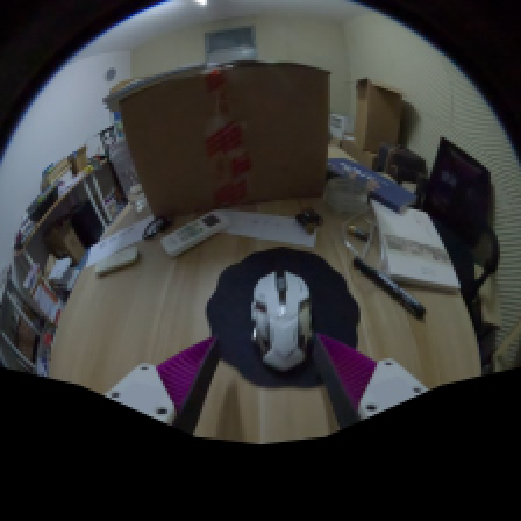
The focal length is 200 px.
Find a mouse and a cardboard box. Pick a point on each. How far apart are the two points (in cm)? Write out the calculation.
Mouse: pixel (280, 305), depth: about 21.9 cm
Cardboard box: pixel (198, 138), depth: about 31.8 cm
Difference across the image: about 30.9 cm
Depth difference = 31.8 - 21.9 = 9.9 cm
Straight-line distance = sqrt(difference across the image^2 + depth difference^2) = sqrt(30.9^2 + 9.9^2) = 32.4 cm
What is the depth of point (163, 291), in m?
0.290
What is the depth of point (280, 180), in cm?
41.4
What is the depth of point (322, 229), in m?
0.370
